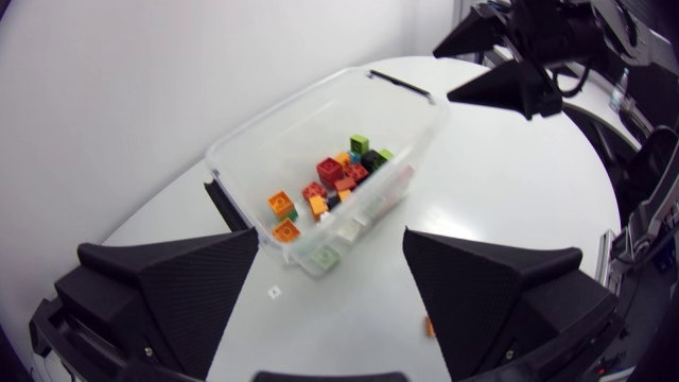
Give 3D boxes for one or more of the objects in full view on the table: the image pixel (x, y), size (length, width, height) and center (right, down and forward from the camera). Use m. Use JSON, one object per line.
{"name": "clear plastic container", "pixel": [281, 148], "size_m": [0.281, 0.195, 0.177], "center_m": [-0.002, -0.023, 0.341]}

